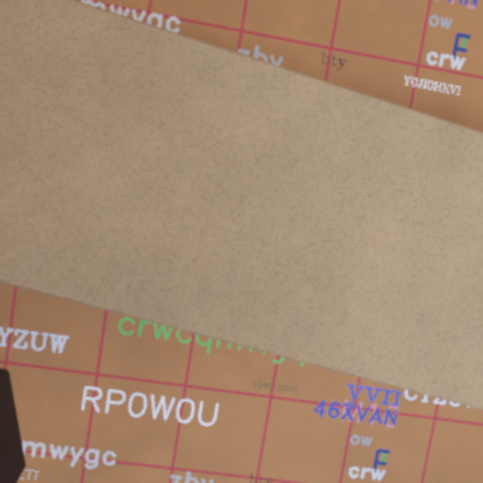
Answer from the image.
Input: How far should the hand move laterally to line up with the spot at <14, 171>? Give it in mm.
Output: Looks like 86 millimetres to the left.
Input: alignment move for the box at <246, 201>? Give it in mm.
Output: 6 millimetres to the left and 9 millimetres up to line up with the box.
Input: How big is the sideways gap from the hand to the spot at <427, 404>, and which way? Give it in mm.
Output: Approximately 77 millimetres to the right.
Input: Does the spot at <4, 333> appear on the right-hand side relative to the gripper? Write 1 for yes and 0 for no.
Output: 0
